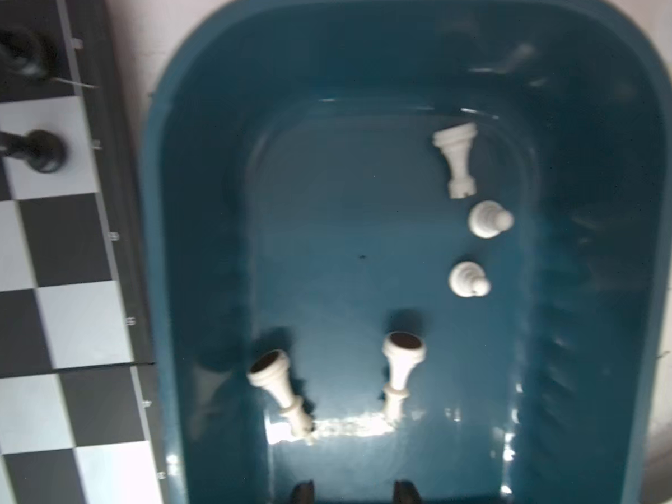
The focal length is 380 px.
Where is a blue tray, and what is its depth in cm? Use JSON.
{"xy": [308, 237], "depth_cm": 17.9}
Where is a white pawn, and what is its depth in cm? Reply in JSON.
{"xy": [491, 220], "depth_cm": 16.5}
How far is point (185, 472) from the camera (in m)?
0.133
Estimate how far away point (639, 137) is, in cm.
12.0
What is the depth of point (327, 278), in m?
0.183
